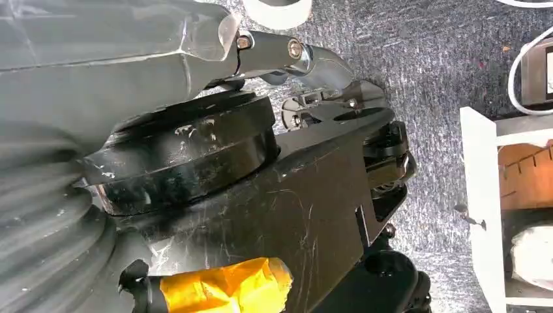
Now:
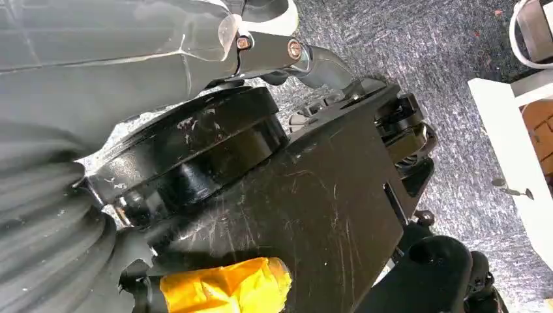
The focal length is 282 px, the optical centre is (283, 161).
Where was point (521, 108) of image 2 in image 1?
[498, 147]
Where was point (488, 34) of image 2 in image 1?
[491, 67]
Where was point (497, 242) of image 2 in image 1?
[445, 259]
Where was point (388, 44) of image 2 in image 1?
[396, 52]
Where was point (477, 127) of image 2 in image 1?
[457, 153]
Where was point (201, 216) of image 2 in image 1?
[182, 221]
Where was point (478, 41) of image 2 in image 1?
[480, 72]
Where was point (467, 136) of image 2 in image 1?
[445, 159]
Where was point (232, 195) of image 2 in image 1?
[215, 205]
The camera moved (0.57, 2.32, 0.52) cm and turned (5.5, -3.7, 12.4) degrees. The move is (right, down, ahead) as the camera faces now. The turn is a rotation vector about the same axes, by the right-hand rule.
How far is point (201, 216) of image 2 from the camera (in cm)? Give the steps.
Match in image 1: (182, 221)
Lens distortion: small
Without the rotation = (182, 221) rotated by (-5.5, 3.7, -12.4) degrees = (218, 267)
Parallax in y = 267 - 216 = 51 px
Pixels from centre = 267 - 161 = 106 px
Depth = (focal length · move down - pixels from centre · move ahead) / parallax = (282 · 2.32 - 106 · 0.52) / 51 = (654.24 - 55.12) / 51 = 599.12 / 51 = 11.7 cm
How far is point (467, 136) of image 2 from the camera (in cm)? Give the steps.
Match in image 1: (445, 159)
Lens distortion: small
Without the rotation = (445, 159) rotated by (-5.5, 3.7, -12.4) degrees = (468, 148)
Parallax in y = 148 - 136 = 12 px
Pixels from centre = 148 - 161 = -13 px
Depth = (focal length · move down - pixels from centre · move ahead) / parallax = (282 · 2.32 - (-13) · 0.52) / 12 = (654.24 - (-6.76)) / 12 = 661 / 12 = 55.1 cm
